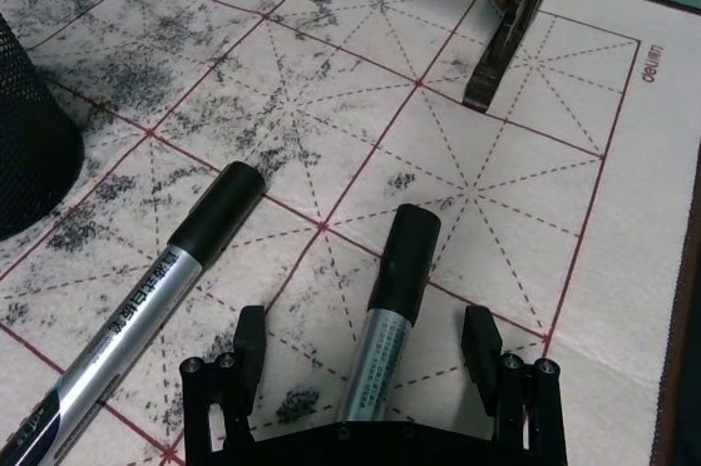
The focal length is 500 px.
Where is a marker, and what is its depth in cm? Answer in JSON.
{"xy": [59, 419], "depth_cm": 15.5}
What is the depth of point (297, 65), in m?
0.266
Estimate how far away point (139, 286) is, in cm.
17.9
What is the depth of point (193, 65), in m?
0.265
